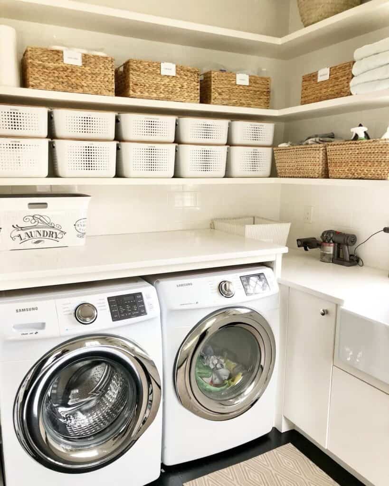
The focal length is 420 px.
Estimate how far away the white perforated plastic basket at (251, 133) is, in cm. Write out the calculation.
Edge pixels: (228, 133), (274, 134)
Real size ≈ 27.1 cm
Apparent size = √((274 − 228)² + (134 − 133)²) = 46 px
Distance from the camera = focal length × real size / apparent size = 420 × 27.1 / 46 = 247.4 cm
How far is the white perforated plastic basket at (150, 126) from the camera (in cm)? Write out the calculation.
Edge pixels: (116, 127), (175, 130)
Real size ≈ 31.0 cm
Apparent size = √((175 − 116)² + (130 − 127)²) = 59 px
Distance from the camera = focal length × real size / apparent size = 420 × 31.0 / 59 = 220.7 cm
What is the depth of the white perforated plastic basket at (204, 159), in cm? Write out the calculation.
Edge pixels: (175, 160), (226, 162)
Real size ≈ 29.0 cm
Apparent size = √((226 − 175)² + (162 − 160)²) = 51 px
Distance from the camera = focal length × real size / apparent size = 420 × 29.0 / 51 = 238.8 cm
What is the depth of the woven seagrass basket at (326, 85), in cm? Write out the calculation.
Edge pixels: (301, 88), (352, 77)
Real size ≈ 27.9 cm
Apparent size = √((352 − 301)² + (88 − 77)²) = 52 px
Distance from the camera = focal length × real size / apparent size = 420 × 27.9 / 52 = 225.3 cm
